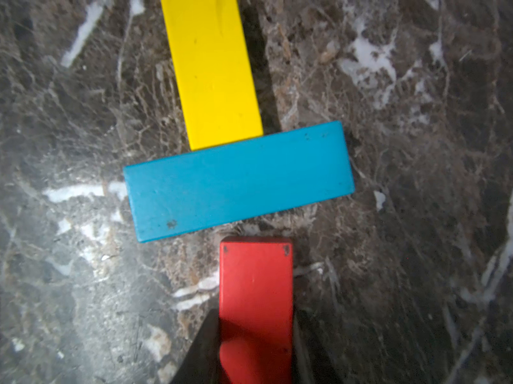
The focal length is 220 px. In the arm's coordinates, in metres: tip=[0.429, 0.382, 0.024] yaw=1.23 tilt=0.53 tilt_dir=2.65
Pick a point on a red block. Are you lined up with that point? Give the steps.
Red block: pixel (255, 292)
Where the gripper would land: (253, 320)
Offset right in the image ≈ 0.000 m
Offset up in the image ≈ 0.016 m
Image right, in the arm's axes = (cos(yaw), sin(yaw)) = (cos(1.23), sin(1.23)) = (0.334, 0.942)
Image up, in the arm's axes = (-sin(yaw), cos(yaw)) = (-0.942, 0.334)
Move = offset right · image right + offset up · image up = 0.000 · (0.334, 0.942) + 0.016 · (-0.942, 0.334) = (-0.015, 0.005) m
New position = tip + move = (0.429, 0.382) + (-0.015, 0.005) = (0.414, 0.387) m
Length of the move = √((-0.015)² + 0.005²) = 0.016 m
Lined up (within 0.02 m)? 0.016 < 0.02, so yes
